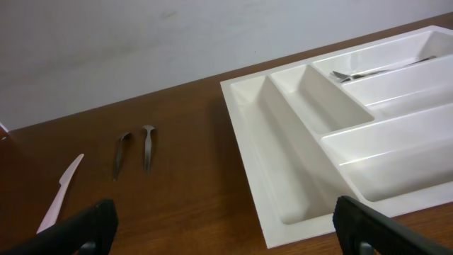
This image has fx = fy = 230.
**With a horizontal ruler's zero at the left edge of the photo, which has the smaller reading, the pale pink knife @ [49, 219] or the metal utensil @ [146, 127]?
[A] the metal utensil
[B] the pale pink knife**
[B] the pale pink knife

**Assuming the lens faces south, is the pale pink knife @ [49, 219] west or east of the metal utensil @ [146, 127]?
[A] west
[B] east**
[B] east

